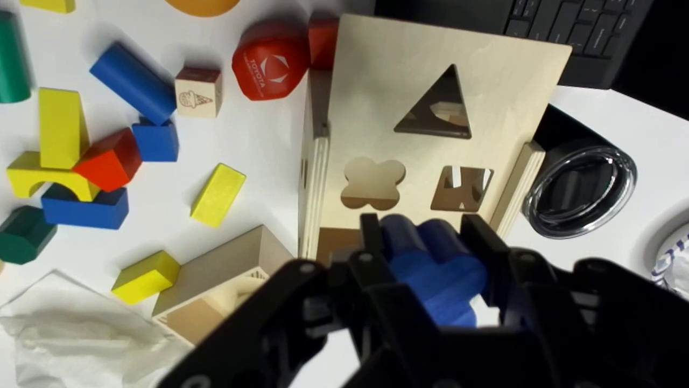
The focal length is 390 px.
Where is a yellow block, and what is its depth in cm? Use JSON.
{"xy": [62, 129], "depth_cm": 32.4}
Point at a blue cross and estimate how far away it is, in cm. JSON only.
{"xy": [439, 277], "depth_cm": 13.6}
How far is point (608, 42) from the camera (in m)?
0.332
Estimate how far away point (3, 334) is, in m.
0.477
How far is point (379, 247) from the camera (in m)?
0.136
